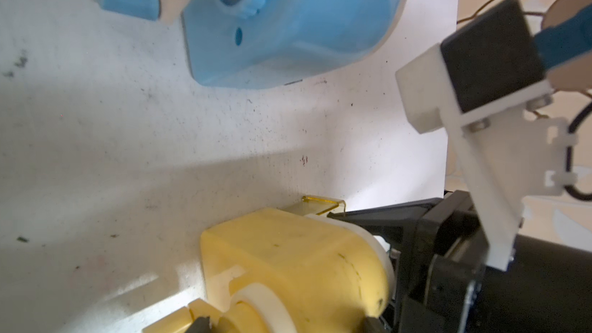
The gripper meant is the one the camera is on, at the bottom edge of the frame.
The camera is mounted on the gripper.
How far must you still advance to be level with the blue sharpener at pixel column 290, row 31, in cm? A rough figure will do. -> About 2 centimetres
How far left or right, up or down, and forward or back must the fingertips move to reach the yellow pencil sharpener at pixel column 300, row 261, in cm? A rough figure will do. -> Right: 1 centimetre; up: 2 centimetres; forward: 1 centimetre
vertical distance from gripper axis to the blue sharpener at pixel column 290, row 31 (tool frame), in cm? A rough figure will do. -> Up: 10 centimetres
